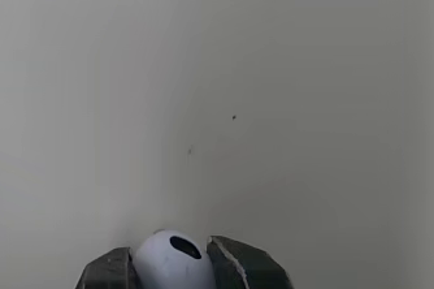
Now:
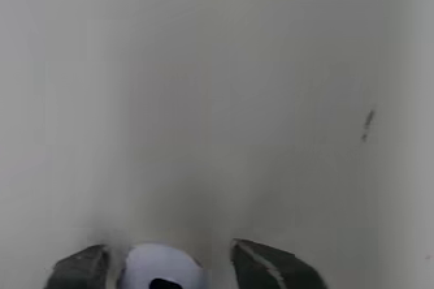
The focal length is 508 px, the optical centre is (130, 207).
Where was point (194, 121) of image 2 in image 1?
[293, 232]
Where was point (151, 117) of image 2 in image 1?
[255, 227]
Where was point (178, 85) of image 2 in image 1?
[281, 200]
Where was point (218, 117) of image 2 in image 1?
[315, 230]
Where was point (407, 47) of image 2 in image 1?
out of view
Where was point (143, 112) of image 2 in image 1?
[249, 223]
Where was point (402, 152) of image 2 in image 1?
out of view
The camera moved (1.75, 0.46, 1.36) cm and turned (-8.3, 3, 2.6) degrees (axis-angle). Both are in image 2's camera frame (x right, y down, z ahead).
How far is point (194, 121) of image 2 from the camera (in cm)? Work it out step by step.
In image 1: (293, 232)
Lens distortion: small
Corrected for the turn = (293, 232) rotated by (8.3, -3, -2.6) degrees = (264, 152)
Disparity in x = 264 - 194 = 70 px
Pixels from centre = 264 - 130 = 134 px
Depth = (focal length * move right - pixels from centre * move ahead) / disparity = (508 * 1.75 - 134 * 1.36) / 70 = (889 - 182.24) / 70 = 706.76 / 70 = 10.1 cm
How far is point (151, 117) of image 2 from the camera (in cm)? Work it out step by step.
In image 1: (255, 227)
Lens distortion: small
Corrected for the turn = (255, 227) rotated by (8.3, -3, -2.6) degrees = (227, 148)
Disparity in x = 227 - 151 = 76 px
Pixels from centre = 227 - 130 = 97 px
Depth = (focal length * move right - pixels from centre * move ahead) / disparity = (508 * 1.75 - 97 * 1.36) / 76 = (889 - 131.92) / 76 = 757.08 / 76 = 10.0 cm
